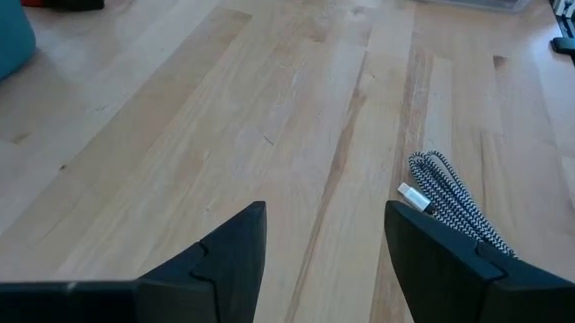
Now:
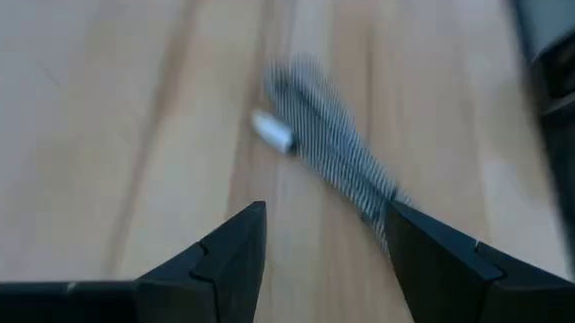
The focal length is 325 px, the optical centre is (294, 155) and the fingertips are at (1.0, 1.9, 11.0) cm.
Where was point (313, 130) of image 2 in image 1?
[445, 199]
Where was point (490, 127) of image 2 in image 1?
out of view
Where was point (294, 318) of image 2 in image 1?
out of view
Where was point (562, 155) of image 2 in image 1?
out of view
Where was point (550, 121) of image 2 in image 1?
out of view
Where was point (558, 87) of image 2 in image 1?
out of view
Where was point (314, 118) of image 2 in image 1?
[444, 190]
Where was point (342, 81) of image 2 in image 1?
[463, 168]
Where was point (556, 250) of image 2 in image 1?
out of view
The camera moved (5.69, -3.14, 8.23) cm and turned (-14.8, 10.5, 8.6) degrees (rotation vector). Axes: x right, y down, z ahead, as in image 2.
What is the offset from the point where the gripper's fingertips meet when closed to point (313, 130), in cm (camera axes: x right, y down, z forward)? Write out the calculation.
Same point in image 1: (445, 199)
Lens distortion: small
Corrected for the turn = (445, 199) rotated by (14.8, -10.5, -8.6) degrees = (377, 97)
Parallax in x = 377 − 313 = 64 px
Pixels from centre = 377 − 294 = 83 px
Depth = (focal length × move right − pixels from centre × move ahead) ÷ parallax = (325 × 5.69 − 83 × 8.23) ÷ 64 = (1849.25 − 683.09) ÷ 64 = 1166.16 ÷ 64 = 18.2 cm
Right of the camera = (x − centre x) × depth ÷ focal length = (313 − 294) × 18.2 ÷ 325 = 1.1 cm
Down from the camera = (y − centre y) × depth ÷ focal length = (130 − 155) × 18.2 ÷ 325 = -1.4 cm
Offset = (right, down, depth) − fingertips = (1.1, -1.4, 18.2) − (1.0, 1.9, 11.0) = (0.1, -3.3, 7.2) cm
Is that point where the fingertips would close? no
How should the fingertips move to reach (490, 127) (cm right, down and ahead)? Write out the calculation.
Same point in image 1: out of view, so can't triangulate
Estimated depth ≈ 21.5 cm
Right of the camera = (x − centre x) × depth ÷ focal length = (490 − 294) × 21.5 ÷ 325 = 13.0 cm
Down from the camera = (y − centre y) × depth ÷ focal length = (127 − 155) × 21.5 ÷ 325 = -1.9 cm
Offset = (right, down, depth) − fingertips = (13.0, -1.9, 21.5) − (1.0, 1.9, 11.0) = (12.0, -3.8, 10.5) cm
Is that point where the fingertips would close? no
